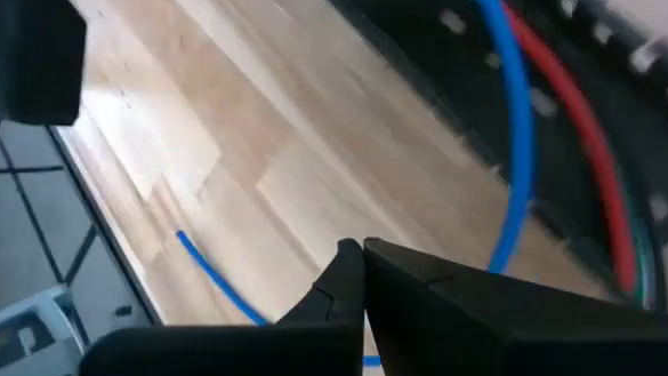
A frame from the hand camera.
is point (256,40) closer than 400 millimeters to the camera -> yes
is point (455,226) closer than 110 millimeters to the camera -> no
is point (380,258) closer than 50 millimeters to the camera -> no
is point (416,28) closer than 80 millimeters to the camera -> no
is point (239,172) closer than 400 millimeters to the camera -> yes
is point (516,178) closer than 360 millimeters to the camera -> yes
